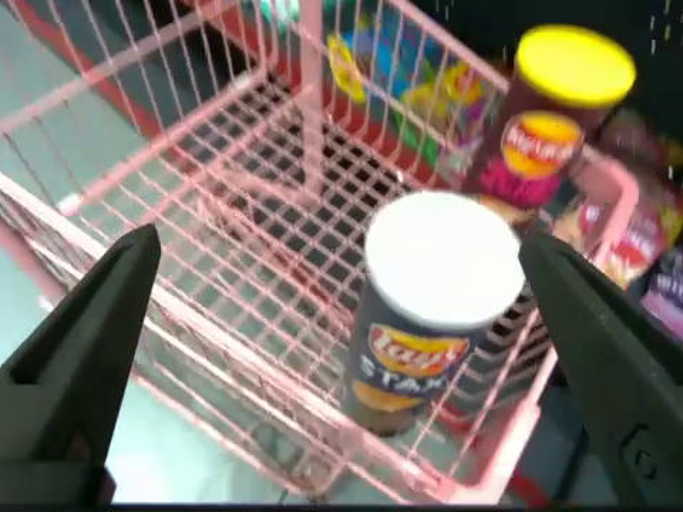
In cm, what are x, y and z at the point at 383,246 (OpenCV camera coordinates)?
(1.8, -0.4, 20.9)

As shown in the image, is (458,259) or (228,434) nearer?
(458,259)

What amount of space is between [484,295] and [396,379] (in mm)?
79

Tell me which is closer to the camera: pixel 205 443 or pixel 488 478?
pixel 488 478

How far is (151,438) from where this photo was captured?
2.738ft

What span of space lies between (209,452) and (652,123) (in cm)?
90.1

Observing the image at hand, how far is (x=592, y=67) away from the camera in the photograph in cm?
30.0

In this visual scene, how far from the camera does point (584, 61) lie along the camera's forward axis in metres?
0.302

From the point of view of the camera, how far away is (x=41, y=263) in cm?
35.1

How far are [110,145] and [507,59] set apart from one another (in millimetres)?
899

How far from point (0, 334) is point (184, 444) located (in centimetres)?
44.5

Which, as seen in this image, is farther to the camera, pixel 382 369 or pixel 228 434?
pixel 228 434

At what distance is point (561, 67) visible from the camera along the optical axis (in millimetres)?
298

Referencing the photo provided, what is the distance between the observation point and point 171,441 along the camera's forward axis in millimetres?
839

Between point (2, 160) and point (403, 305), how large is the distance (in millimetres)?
1184

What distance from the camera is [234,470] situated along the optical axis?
838 millimetres

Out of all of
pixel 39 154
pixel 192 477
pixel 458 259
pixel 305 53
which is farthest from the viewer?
pixel 39 154

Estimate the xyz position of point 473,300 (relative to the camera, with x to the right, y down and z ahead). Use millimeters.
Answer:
(55, 19, 199)

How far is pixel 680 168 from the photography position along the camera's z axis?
0.718m

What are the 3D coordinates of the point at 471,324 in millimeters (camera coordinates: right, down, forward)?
(53, 29, 196)

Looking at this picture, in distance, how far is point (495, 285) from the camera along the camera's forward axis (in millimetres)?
203

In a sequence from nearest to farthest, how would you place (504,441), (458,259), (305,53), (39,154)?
(458,259) → (504,441) → (305,53) → (39,154)

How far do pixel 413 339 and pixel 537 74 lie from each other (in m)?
0.191
